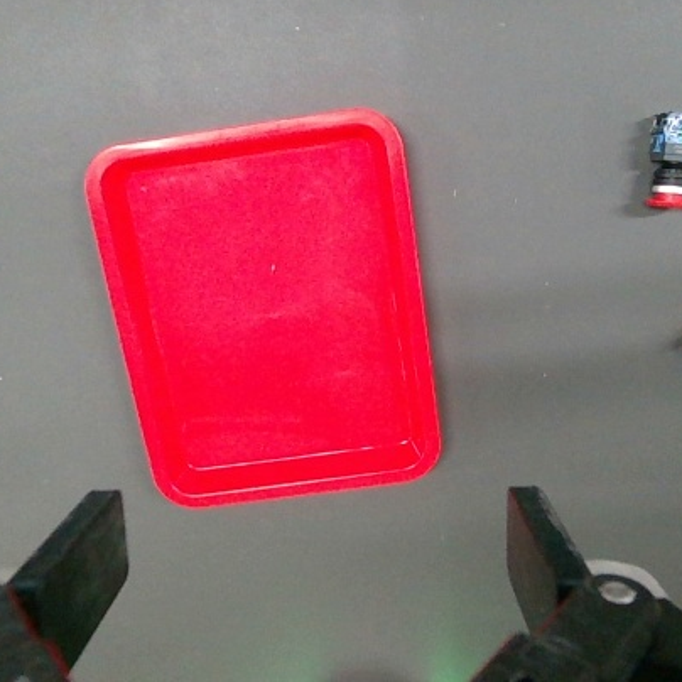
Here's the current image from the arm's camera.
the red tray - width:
0.264m
